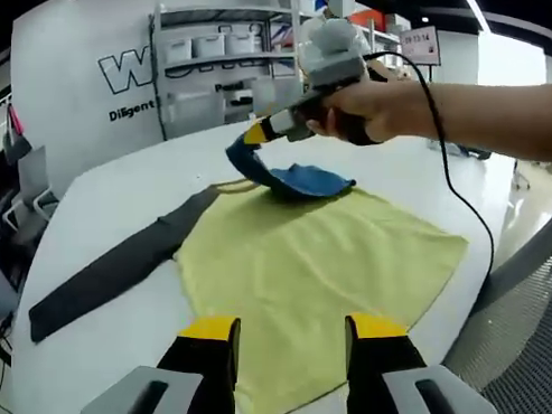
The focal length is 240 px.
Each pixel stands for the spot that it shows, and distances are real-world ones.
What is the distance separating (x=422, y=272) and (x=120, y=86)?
9.282ft

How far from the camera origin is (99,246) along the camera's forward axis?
348 millimetres

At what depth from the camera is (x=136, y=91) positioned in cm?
202.8

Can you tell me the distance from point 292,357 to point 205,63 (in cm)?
273.6

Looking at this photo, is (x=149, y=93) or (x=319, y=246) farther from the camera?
(x=149, y=93)

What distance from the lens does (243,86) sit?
2.72 metres

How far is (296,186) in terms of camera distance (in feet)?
1.51

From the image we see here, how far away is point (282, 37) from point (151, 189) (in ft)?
10.38

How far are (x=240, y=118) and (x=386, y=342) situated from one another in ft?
7.79

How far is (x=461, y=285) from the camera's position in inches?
8.57

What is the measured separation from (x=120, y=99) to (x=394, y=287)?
9.150ft

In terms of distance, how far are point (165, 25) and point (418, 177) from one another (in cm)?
273.7

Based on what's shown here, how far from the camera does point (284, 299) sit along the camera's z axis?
24.5cm

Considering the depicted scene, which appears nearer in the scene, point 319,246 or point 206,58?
point 319,246

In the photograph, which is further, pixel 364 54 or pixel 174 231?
pixel 174 231

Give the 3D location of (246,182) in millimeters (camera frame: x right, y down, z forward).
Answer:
(-62, -51, 504)

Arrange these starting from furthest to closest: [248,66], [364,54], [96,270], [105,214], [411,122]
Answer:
[248,66], [105,214], [96,270], [364,54], [411,122]

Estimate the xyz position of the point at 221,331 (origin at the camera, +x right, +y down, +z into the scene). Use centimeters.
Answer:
(-2.4, 5.3, 9.0)

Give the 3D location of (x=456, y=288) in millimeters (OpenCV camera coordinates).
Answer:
(220, 99, 217)

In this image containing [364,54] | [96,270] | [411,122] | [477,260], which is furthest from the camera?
[96,270]

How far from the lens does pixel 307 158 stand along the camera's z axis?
619 millimetres

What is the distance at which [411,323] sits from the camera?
0.637 feet

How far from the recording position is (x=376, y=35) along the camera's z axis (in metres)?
2.93
